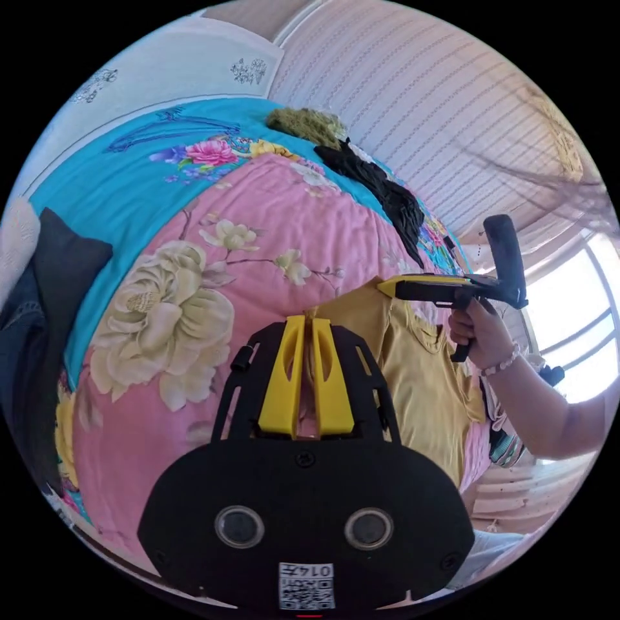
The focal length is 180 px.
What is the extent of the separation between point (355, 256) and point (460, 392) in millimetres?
508

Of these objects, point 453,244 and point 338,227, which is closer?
point 338,227

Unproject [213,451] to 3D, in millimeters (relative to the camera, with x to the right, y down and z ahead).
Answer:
(-32, 44, 44)

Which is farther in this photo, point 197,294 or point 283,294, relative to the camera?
point 283,294

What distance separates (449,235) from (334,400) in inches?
80.40

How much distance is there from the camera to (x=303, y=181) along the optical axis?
1.244 ft

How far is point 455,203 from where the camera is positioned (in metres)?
1.315

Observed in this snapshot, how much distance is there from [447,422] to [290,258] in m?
0.520

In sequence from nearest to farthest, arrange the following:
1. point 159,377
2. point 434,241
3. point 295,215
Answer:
point 159,377 → point 295,215 → point 434,241

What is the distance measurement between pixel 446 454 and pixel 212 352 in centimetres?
54.8

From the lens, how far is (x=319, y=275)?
0.938ft

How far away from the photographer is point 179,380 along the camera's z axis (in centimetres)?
14.1

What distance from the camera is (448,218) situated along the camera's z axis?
1.498 m

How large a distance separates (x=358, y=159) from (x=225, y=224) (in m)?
0.695

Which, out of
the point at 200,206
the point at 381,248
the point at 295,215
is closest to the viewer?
the point at 200,206

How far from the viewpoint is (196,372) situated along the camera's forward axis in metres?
0.153

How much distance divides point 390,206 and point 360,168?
0.206 meters

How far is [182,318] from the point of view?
0.168m

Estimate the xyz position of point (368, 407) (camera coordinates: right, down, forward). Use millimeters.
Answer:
(23, 37, 66)

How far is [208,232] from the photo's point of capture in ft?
0.730

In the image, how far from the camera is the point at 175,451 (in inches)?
4.31

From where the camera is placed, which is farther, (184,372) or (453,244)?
(453,244)

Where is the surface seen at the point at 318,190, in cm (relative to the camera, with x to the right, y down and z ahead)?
(1.4, -31.1, 39.1)
